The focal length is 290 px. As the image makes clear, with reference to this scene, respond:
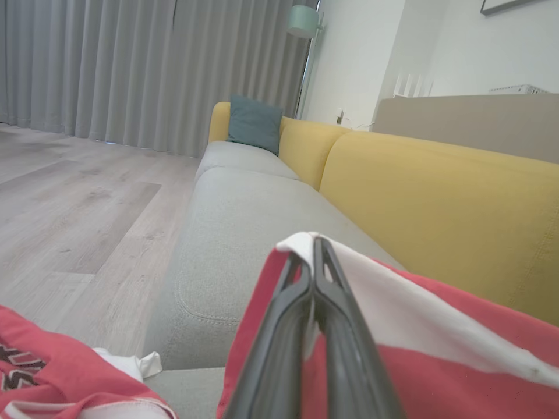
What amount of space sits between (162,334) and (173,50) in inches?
135.02

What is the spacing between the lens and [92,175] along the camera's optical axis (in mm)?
2064

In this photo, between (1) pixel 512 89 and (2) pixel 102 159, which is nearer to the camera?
(1) pixel 512 89

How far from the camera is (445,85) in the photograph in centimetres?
151.8

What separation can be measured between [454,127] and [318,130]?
816 mm

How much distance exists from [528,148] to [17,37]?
414.4 cm

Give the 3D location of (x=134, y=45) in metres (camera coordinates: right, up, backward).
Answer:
(-1.471, 1.676, -3.078)

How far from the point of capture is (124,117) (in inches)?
128.25

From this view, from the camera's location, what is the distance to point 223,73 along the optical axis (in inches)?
130.37

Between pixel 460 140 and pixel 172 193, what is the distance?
1.747 m

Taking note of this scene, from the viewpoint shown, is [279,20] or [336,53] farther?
[279,20]

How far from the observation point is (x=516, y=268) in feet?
1.582

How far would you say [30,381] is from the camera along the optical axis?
0.202 metres

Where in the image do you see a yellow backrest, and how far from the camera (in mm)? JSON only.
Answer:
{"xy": [461, 204], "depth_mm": 623}

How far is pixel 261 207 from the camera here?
855mm

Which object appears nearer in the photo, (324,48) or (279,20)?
(324,48)

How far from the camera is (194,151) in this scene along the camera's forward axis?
3.498m

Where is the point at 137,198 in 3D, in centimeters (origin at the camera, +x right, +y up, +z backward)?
(-85.3, 6.7, -180.7)
